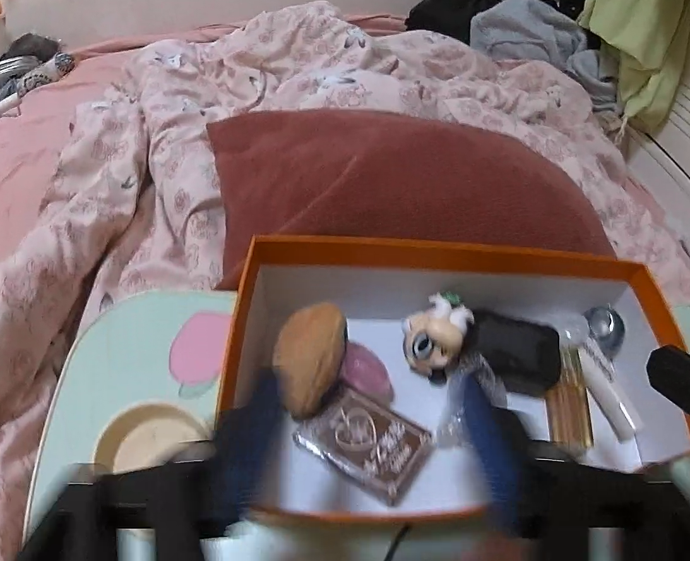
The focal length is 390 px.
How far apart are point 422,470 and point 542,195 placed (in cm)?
20.2

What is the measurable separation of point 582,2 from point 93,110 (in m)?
1.211

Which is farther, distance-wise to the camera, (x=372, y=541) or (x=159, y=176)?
(x=159, y=176)

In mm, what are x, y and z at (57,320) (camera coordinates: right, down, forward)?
(-277, 38, 297)

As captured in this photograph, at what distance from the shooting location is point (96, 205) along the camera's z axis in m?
0.367

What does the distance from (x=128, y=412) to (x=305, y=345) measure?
114 millimetres

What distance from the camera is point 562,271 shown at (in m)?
0.199

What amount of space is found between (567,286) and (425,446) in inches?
5.03

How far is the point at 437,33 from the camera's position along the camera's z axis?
0.823 meters

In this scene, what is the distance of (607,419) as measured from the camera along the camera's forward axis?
0.631 ft

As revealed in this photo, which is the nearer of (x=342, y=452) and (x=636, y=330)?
(x=342, y=452)

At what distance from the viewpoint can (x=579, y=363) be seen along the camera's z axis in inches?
8.11

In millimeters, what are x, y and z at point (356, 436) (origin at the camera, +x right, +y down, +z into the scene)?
(5, 72, 170)

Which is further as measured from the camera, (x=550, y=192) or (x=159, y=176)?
(x=159, y=176)

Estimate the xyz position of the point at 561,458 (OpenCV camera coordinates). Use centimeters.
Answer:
(4.6, 3.8, 6.7)

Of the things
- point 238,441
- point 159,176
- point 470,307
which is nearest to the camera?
point 238,441

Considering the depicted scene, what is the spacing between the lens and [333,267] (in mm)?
197

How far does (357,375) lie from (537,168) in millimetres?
213

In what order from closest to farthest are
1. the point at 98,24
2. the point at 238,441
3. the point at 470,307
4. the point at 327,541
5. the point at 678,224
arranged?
the point at 238,441 < the point at 327,541 < the point at 470,307 < the point at 678,224 < the point at 98,24

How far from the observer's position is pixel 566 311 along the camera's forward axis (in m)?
0.221

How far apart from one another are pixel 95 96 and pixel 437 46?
82.8 cm

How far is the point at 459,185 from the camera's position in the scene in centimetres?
24.4

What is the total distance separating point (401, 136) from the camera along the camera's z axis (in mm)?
262
